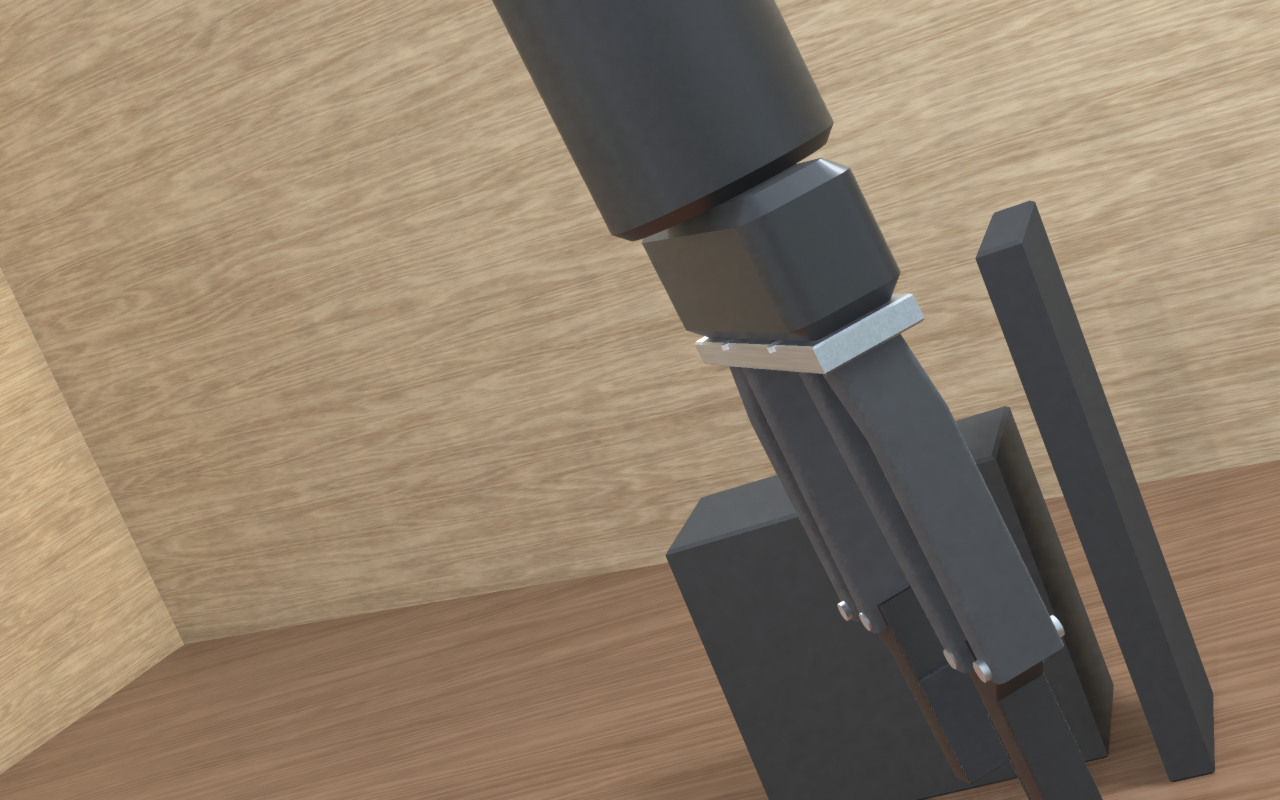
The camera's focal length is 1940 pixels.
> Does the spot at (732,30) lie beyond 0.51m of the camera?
Nope
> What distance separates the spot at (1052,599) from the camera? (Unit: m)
About 2.12m
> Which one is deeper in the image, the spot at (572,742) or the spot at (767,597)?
The spot at (572,742)
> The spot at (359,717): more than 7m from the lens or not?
Nope
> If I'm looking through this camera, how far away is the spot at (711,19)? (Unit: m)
About 0.38m
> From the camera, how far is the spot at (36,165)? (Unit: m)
About 3.89m
